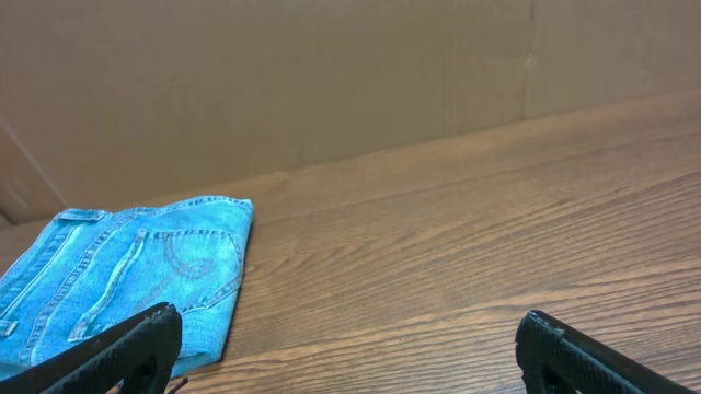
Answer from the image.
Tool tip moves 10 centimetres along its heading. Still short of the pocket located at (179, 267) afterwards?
yes

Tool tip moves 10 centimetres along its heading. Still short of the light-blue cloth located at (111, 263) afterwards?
yes

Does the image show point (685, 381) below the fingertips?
Yes.

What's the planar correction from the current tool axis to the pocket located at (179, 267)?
The alignment correction needed for the pocket located at (179, 267) in the gripper's frame is 17.4 centimetres to the left and 14.9 centimetres down.

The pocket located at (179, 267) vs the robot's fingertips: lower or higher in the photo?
The pocket located at (179, 267) is higher in the photo.

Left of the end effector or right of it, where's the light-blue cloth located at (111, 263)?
Confirmed: left.

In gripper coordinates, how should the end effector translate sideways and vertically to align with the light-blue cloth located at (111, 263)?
Shift 25.0 centimetres to the left and 15.1 centimetres down.

